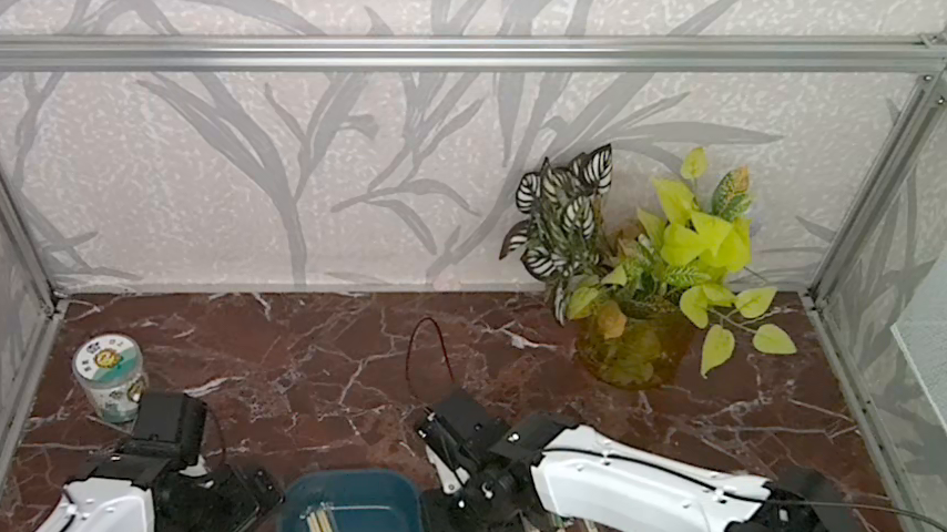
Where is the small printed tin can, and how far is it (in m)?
(108, 367), 1.032 m
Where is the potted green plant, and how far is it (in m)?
(630, 293), 0.980 m
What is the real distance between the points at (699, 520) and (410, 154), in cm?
70.3
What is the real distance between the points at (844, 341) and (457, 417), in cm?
78.6
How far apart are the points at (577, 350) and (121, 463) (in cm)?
69.8
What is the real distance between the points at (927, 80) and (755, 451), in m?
0.492
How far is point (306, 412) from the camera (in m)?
1.088
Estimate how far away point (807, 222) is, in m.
1.186
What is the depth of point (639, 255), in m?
0.941
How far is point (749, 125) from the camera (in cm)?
106.5
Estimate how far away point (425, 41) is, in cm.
96.7
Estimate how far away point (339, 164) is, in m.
1.106
